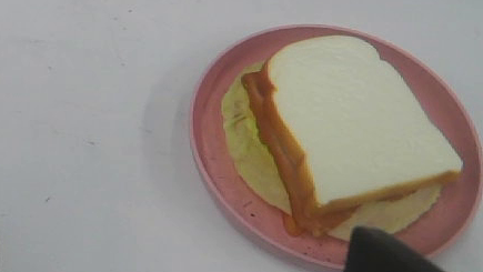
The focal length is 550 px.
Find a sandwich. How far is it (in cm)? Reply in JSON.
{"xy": [333, 140], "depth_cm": 36.5}
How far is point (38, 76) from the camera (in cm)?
45.2
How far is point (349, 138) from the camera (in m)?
0.37
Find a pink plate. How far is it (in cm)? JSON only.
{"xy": [259, 219], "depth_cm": 37.7}
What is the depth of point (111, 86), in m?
0.45
